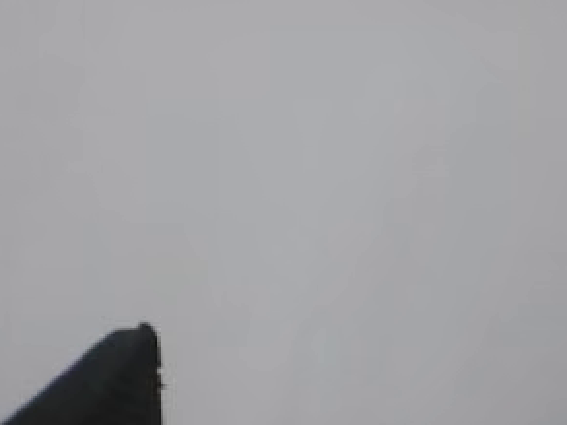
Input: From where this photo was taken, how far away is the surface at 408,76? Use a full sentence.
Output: The range from the camera to the surface at 408,76 is 44.8 centimetres.
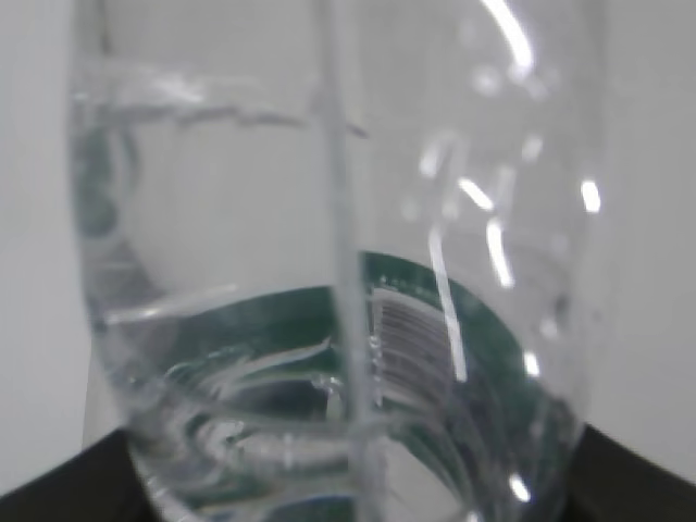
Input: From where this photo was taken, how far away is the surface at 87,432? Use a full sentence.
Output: The range from the camera to the surface at 87,432 is 43.9 centimetres.
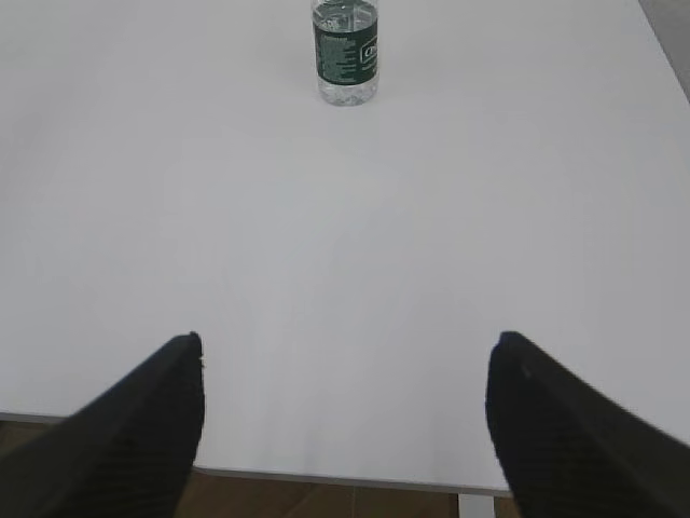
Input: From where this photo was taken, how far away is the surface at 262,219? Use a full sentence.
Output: The range from the camera to the surface at 262,219 is 44.2 centimetres.
